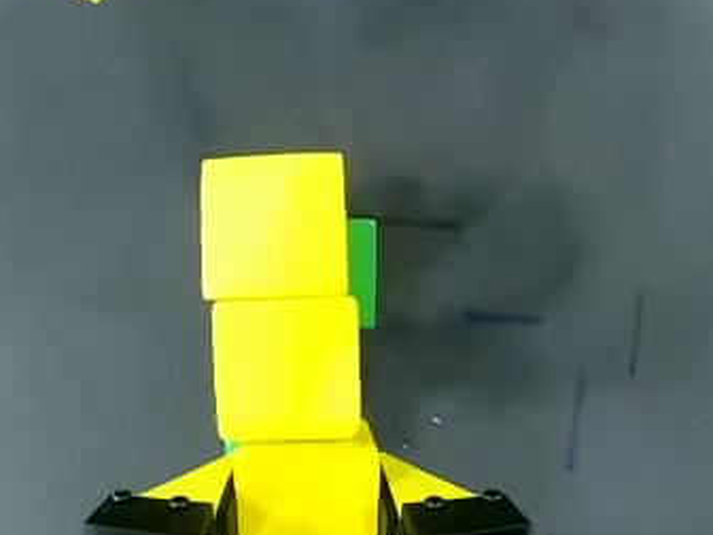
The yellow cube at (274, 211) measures 3.0 cm across.
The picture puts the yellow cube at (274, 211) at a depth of 9.1 cm.
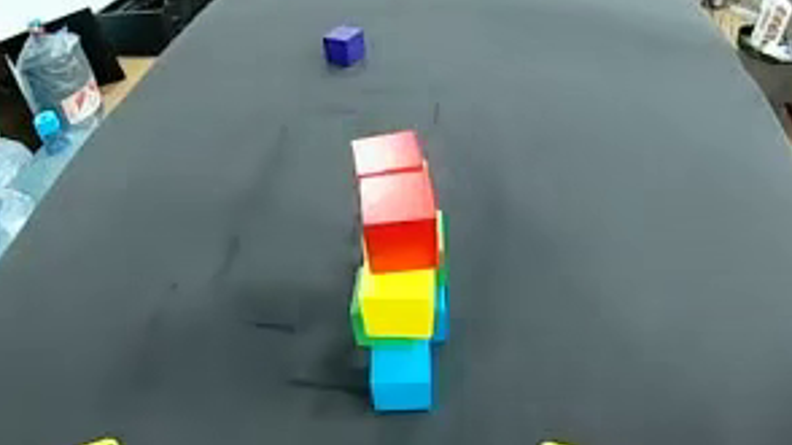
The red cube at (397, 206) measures 2.8 cm across.
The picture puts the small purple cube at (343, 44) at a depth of 54.2 cm.
